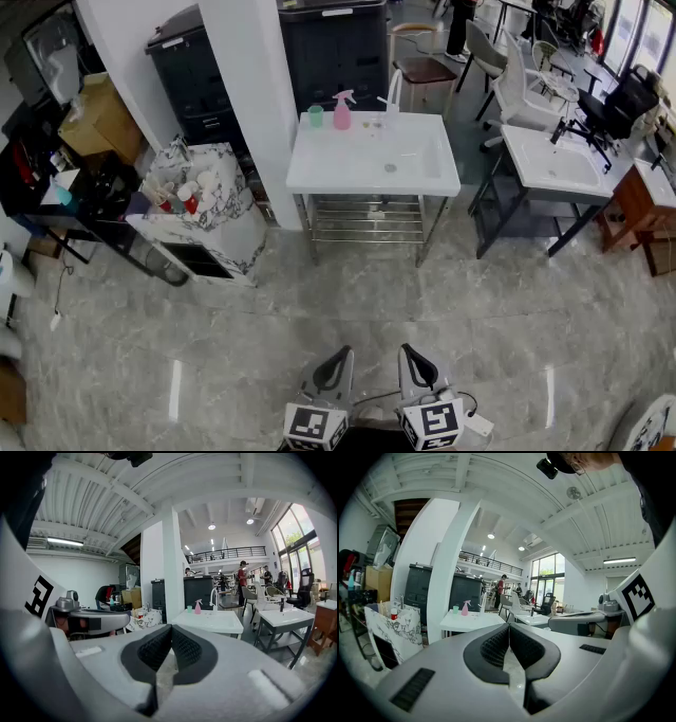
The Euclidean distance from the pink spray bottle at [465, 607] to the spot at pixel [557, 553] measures 6.52 m.
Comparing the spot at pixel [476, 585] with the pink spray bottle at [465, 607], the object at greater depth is the spot at pixel [476, 585].
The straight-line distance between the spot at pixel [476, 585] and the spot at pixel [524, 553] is 7.26 m.
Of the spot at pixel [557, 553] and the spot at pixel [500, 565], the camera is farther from the spot at pixel [500, 565].
